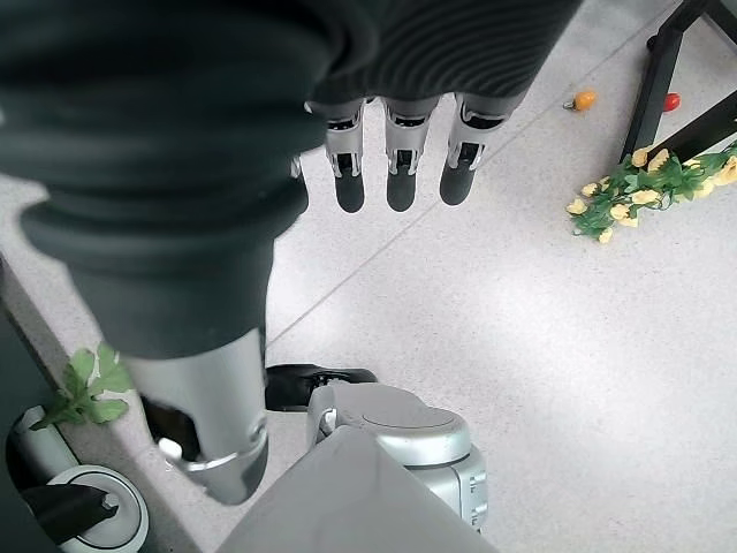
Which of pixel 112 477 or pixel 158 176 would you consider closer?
pixel 158 176

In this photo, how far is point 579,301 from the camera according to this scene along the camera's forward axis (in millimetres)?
579

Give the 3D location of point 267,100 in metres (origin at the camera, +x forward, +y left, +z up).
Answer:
(0.065, 0.015, 0.035)

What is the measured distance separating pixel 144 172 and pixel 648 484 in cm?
74.9

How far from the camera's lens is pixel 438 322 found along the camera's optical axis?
57.2 cm

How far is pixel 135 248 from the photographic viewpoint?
7.3 cm

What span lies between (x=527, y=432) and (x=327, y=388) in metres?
0.422

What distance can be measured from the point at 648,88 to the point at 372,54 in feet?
2.581

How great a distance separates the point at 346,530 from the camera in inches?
3.83

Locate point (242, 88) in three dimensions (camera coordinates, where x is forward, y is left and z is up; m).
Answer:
(0.061, 0.018, 0.035)

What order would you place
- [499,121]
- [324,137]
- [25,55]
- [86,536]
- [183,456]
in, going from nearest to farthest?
[25,55] → [324,137] → [183,456] → [499,121] → [86,536]

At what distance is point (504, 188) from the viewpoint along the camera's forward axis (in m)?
0.606

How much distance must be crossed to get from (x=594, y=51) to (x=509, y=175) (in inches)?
11.55

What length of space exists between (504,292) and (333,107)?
51.4 cm

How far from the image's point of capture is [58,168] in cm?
6.1

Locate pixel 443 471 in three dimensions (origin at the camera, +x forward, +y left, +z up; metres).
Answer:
(0.201, -0.051, -0.098)

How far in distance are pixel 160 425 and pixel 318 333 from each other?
45.6 centimetres

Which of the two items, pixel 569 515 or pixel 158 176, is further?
pixel 569 515

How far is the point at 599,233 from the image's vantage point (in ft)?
1.914

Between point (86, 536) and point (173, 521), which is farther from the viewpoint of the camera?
point (173, 521)

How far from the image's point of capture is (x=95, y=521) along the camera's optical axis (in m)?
0.427

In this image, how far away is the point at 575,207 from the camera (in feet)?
1.930

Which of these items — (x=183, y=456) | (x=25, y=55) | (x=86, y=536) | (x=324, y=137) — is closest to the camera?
(x=25, y=55)
